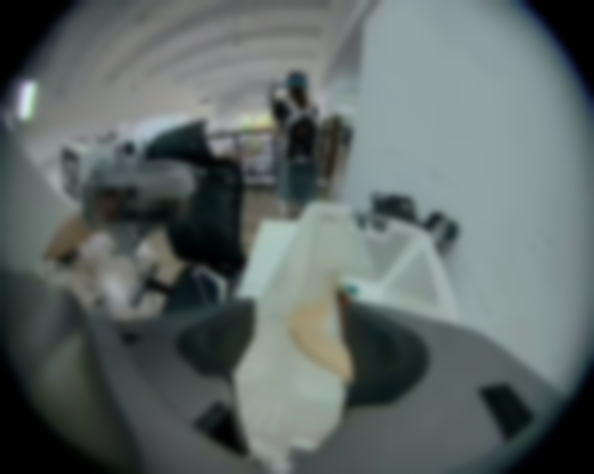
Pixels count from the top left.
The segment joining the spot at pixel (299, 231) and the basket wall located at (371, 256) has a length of twenty centimetres.
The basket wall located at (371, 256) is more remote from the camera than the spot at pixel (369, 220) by five centimetres.
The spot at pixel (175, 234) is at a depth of fifty-nine centimetres.
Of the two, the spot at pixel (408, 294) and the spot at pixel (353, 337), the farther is the spot at pixel (408, 294).
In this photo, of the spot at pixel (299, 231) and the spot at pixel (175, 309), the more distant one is the spot at pixel (175, 309).
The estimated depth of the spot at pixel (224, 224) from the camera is fifty-eight centimetres.
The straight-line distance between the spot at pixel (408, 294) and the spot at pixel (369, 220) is nineteen centimetres.
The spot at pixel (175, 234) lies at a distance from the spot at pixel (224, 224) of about thirty-one centimetres.
